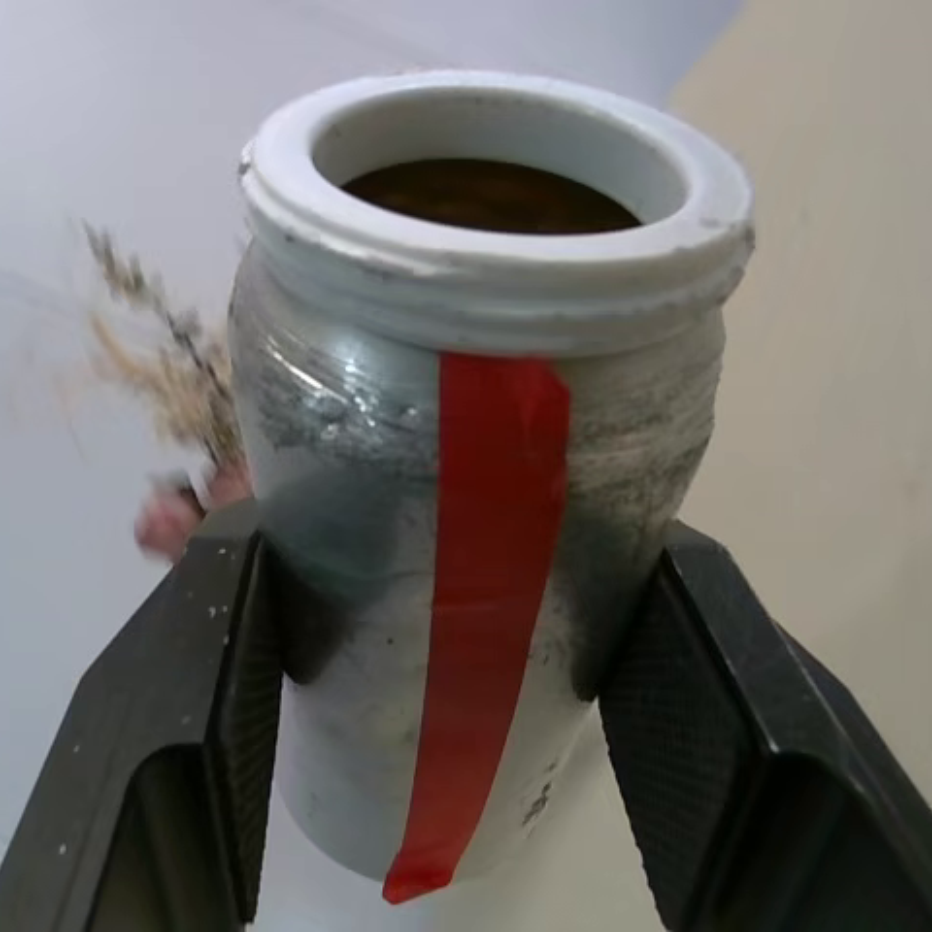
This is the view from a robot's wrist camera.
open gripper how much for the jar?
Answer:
38 mm
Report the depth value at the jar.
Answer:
56 mm
